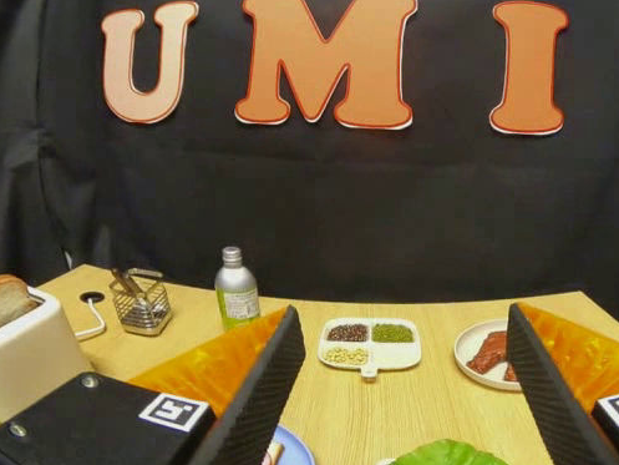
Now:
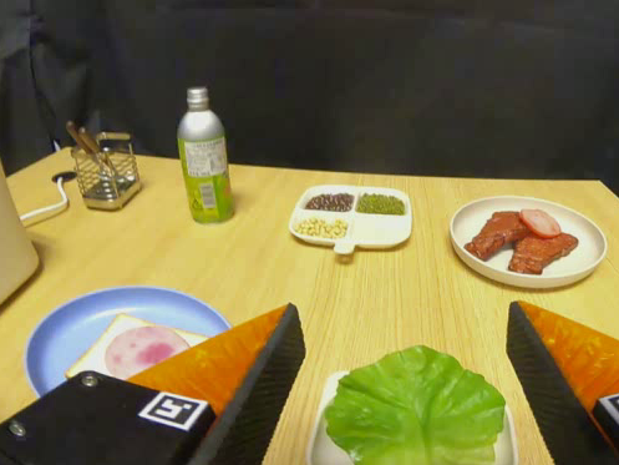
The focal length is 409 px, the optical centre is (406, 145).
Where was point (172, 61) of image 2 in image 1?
[186, 198]
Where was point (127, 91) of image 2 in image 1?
[140, 216]
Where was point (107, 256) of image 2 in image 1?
hidden
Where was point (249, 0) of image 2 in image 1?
[259, 148]
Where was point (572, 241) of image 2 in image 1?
hidden
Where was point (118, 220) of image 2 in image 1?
[159, 344]
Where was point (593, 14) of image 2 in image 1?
[569, 148]
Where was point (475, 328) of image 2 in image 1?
[482, 424]
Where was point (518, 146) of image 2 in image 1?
[507, 269]
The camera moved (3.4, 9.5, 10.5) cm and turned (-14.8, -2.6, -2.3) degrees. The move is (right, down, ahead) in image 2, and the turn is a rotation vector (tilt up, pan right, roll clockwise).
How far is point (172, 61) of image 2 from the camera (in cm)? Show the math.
In image 1: (186, 198)
Lens distortion: too large to triangulate
Depth: about 75.7 cm
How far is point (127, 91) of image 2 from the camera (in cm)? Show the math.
In image 1: (140, 216)
Lens distortion: too large to triangulate
Depth: about 80.3 cm
